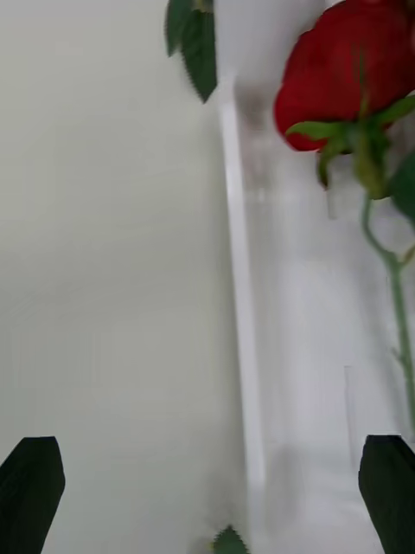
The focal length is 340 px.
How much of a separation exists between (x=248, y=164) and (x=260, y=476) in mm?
224

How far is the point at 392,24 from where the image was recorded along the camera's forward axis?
17.1cm

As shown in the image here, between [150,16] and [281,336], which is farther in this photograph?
[150,16]

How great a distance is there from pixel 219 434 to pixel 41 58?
0.446 metres

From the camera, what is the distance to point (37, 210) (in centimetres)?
37.8

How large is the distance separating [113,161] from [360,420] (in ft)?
1.020

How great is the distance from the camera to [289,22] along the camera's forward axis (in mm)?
203

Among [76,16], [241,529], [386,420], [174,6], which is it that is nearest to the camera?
[386,420]

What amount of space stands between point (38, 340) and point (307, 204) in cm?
30.8

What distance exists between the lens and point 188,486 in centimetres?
29.0

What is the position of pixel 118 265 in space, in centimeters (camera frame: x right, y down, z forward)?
(-8.2, -1.3, 33.0)

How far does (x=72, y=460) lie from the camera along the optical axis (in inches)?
13.49

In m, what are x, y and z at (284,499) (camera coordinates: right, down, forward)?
(0.060, 0.163, 0.249)

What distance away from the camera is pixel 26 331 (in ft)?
1.238

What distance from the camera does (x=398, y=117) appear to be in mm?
196

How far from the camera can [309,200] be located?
25.6 centimetres

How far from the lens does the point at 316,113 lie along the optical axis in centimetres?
20.2

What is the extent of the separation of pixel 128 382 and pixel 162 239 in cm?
13.7

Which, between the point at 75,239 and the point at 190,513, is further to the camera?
the point at 75,239

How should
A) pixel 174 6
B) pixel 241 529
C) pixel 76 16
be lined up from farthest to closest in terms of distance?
pixel 76 16 > pixel 174 6 > pixel 241 529

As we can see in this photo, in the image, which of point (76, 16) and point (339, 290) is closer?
point (339, 290)

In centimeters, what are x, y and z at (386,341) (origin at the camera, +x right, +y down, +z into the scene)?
(12.6, 4.3, 23.1)

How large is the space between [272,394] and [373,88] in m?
0.209
